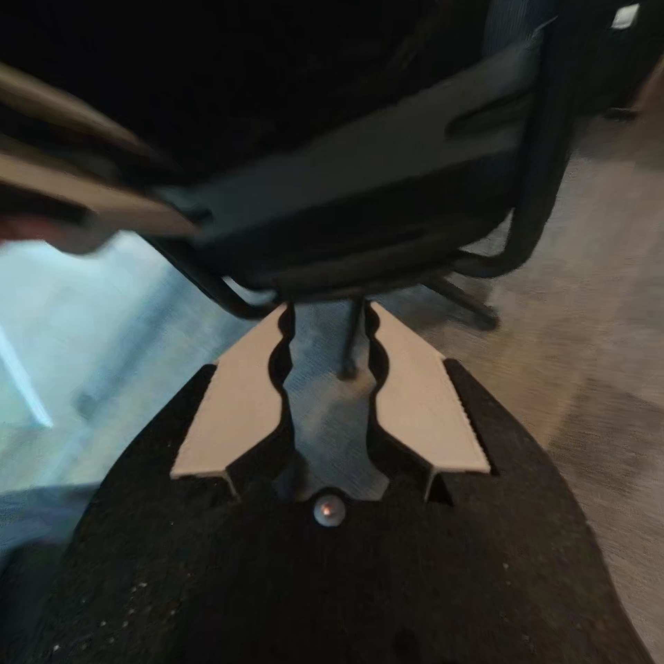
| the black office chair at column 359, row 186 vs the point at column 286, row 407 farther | black office chair at column 359, row 186 |
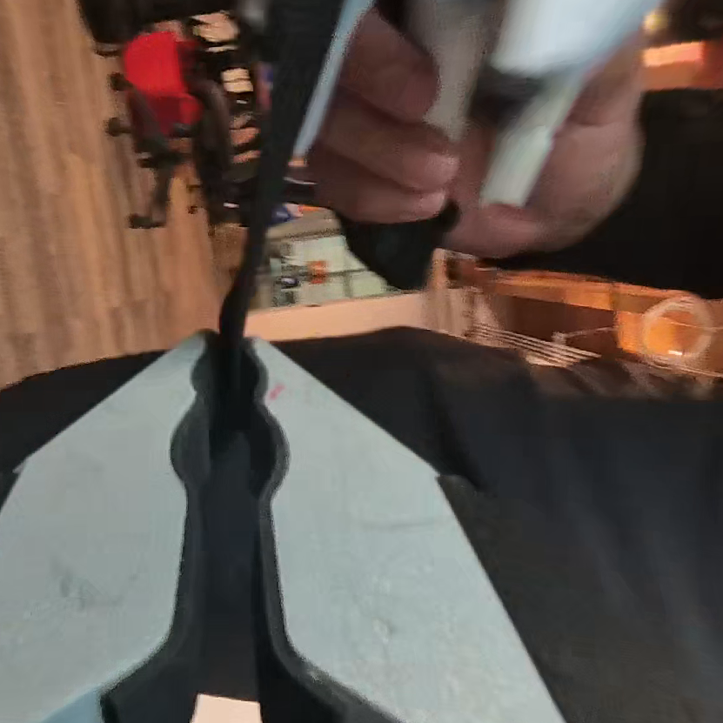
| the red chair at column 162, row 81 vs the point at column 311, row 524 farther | red chair at column 162, row 81 |
